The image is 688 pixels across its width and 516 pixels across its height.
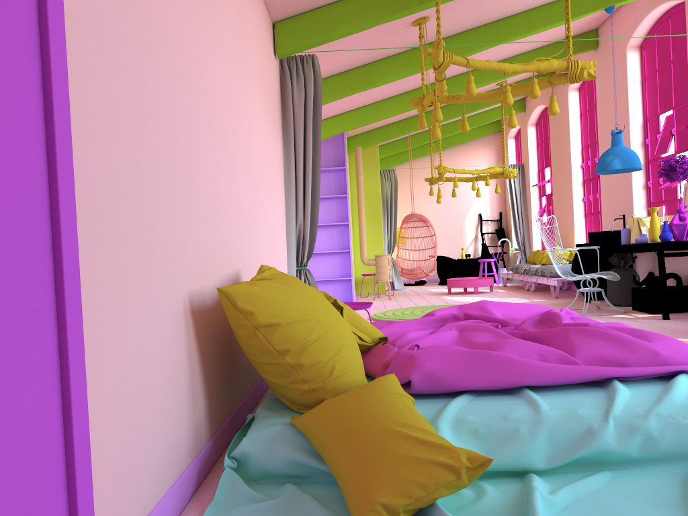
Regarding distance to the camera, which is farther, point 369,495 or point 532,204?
point 532,204

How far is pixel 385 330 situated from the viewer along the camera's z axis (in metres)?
3.45

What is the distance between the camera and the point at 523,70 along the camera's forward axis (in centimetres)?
525

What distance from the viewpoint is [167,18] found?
223 cm

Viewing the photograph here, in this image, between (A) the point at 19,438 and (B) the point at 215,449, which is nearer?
(A) the point at 19,438

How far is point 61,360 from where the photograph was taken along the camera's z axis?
134 cm

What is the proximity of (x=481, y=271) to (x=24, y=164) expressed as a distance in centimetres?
1284

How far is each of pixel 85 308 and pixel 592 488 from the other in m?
1.73

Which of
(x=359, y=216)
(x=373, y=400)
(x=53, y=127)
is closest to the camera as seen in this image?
(x=53, y=127)

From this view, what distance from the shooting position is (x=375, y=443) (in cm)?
194

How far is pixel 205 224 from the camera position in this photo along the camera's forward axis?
103 inches

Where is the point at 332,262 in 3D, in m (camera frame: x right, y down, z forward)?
(-0.20, -0.04, 10.36)

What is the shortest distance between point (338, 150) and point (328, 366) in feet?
27.2

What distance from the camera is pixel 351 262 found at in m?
10.1

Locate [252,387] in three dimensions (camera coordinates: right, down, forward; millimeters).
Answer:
(-533, 717, 3489)

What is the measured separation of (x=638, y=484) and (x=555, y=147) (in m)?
10.2

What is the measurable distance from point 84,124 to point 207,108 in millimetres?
1315

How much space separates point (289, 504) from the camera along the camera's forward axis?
6.65ft

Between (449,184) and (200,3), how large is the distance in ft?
43.3

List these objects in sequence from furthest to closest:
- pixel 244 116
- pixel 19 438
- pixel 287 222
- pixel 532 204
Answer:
1. pixel 532 204
2. pixel 287 222
3. pixel 244 116
4. pixel 19 438

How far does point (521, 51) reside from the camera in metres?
9.04

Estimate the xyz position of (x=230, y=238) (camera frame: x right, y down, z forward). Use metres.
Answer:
(-0.59, -0.14, 3.10)

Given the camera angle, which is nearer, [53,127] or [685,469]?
[53,127]
